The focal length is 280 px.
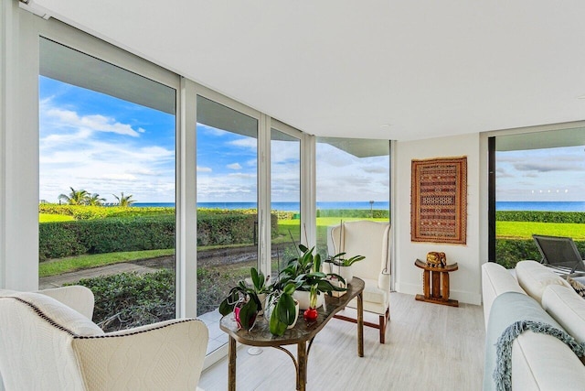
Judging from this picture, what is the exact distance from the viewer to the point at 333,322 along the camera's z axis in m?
3.12

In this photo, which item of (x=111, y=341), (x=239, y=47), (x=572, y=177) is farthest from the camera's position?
(x=572, y=177)

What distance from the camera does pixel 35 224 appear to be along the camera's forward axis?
1.38 m

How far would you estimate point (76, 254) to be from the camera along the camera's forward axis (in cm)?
156

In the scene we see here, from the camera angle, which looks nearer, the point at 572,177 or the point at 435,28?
the point at 435,28

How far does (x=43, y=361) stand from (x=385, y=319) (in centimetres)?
269

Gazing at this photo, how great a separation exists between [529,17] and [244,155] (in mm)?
2244

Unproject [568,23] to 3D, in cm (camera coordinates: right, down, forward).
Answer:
(135, -84, 136)

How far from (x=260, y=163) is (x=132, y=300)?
1715 mm

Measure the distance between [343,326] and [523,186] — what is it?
297 cm

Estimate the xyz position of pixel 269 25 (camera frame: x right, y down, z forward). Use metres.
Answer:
(-0.12, -0.85, 1.39)

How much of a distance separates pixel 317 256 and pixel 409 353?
130cm

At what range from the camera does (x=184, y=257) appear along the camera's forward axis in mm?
2115

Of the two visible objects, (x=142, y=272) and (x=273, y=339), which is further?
(x=142, y=272)

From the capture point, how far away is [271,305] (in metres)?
1.69

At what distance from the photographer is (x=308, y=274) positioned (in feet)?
6.08

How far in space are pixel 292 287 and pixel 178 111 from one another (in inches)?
62.3

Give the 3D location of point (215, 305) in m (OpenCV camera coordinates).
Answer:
(-0.69, 0.98, 2.48)

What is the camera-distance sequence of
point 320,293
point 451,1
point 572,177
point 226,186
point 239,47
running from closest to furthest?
point 451,1 < point 239,47 < point 320,293 < point 226,186 < point 572,177

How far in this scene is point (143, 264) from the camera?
6.31 feet

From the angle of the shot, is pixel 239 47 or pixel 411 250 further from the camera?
pixel 411 250

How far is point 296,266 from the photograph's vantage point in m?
2.07

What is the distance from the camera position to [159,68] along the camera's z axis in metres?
2.03
